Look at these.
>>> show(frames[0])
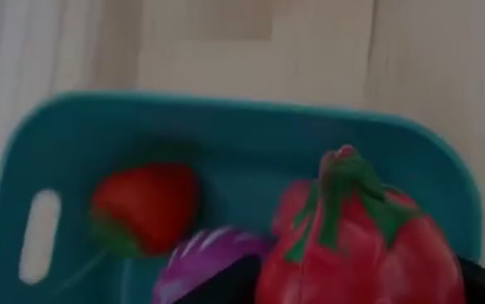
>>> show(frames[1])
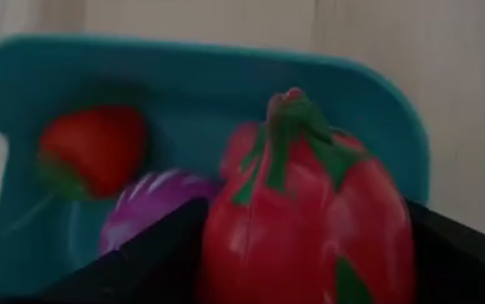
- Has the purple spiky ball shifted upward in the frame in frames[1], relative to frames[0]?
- Yes.
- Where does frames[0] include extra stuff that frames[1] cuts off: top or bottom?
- Top.
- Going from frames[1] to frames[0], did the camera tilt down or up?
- Up.
